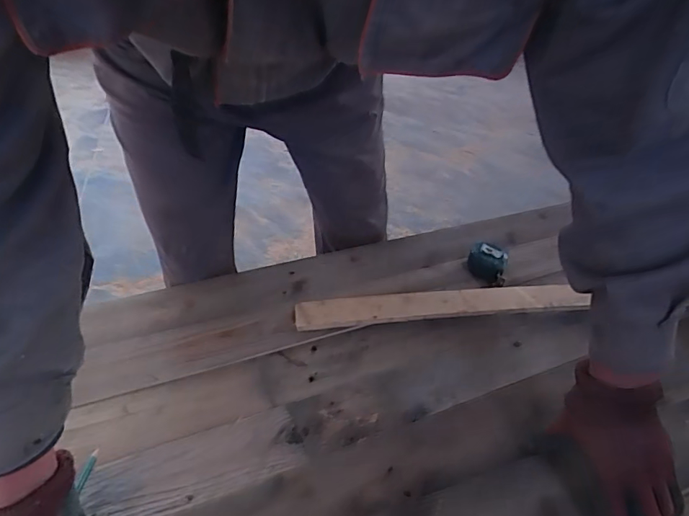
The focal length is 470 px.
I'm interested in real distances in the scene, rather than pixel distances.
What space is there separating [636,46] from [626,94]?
32mm

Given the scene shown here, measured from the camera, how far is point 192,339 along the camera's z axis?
24.99 inches

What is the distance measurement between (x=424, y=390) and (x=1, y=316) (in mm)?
460

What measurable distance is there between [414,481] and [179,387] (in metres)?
0.299

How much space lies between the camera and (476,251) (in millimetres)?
787

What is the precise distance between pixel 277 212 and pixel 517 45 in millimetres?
1539

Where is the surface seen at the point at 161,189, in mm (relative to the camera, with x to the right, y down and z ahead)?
(-261, -98, 671)

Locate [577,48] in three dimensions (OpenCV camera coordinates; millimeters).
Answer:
(164, -148, 331)

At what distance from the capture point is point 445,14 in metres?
0.317

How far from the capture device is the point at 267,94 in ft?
1.997

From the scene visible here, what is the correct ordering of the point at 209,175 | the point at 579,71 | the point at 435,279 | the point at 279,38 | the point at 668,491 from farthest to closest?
the point at 435,279
the point at 209,175
the point at 668,491
the point at 279,38
the point at 579,71

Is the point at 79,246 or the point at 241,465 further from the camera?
the point at 241,465

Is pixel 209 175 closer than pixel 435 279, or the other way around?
pixel 209 175

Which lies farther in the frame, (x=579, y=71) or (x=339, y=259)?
(x=339, y=259)

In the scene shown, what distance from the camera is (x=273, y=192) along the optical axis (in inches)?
77.22

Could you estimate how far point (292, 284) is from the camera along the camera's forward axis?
2.398ft

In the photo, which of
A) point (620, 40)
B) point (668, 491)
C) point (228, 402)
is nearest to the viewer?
point (620, 40)

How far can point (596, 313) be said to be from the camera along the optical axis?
46.5cm

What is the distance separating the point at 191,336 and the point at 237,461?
19.6 cm

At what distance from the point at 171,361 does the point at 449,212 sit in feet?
5.135

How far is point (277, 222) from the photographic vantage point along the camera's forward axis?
1.754m

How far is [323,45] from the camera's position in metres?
0.429

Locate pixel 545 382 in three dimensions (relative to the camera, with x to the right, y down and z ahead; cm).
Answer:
(26.4, 16.4, 61.8)
